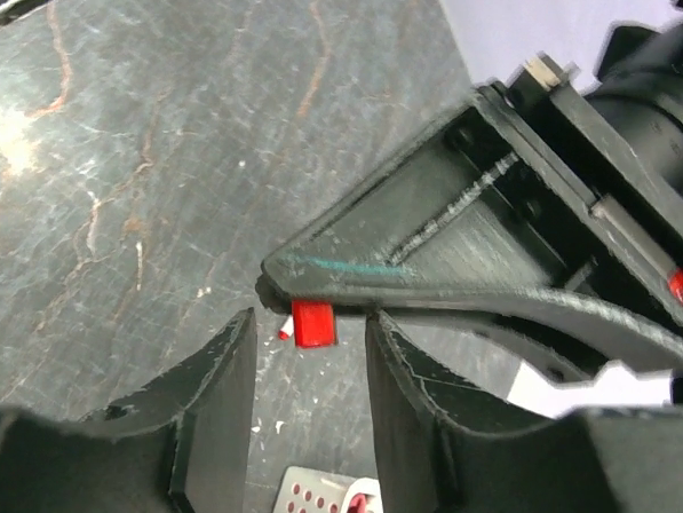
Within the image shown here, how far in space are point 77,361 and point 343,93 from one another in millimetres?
336

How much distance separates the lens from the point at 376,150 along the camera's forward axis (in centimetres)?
52.4

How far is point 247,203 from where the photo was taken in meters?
0.405

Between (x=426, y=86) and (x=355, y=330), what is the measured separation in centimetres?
29.9

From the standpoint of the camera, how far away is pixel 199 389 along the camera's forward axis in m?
0.085

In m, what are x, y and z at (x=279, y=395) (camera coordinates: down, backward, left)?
(0.122, -0.431, 0.055)

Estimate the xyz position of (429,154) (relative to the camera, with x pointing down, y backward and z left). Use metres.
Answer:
(-0.032, -0.154, -0.027)

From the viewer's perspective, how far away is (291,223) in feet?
1.442

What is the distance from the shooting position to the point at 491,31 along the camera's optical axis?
67.9 cm

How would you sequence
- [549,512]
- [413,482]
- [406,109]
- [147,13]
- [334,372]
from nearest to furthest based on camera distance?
1. [549,512]
2. [413,482]
3. [147,13]
4. [334,372]
5. [406,109]

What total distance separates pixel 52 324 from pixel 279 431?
0.703 feet

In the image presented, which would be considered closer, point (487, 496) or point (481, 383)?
point (487, 496)

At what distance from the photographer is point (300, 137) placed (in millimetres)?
446

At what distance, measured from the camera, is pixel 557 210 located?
0.475ft

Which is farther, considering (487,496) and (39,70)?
(39,70)

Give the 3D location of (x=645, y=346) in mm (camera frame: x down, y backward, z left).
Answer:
(25, -141, -85)

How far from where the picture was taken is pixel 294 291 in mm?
137

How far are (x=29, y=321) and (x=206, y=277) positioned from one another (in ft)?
0.412

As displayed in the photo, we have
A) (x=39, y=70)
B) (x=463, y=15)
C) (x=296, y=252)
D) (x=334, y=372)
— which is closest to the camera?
(x=296, y=252)

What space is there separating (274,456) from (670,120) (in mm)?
379

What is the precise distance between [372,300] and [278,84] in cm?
33.7

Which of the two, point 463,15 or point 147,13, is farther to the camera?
point 463,15

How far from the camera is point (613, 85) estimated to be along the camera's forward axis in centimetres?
18.0
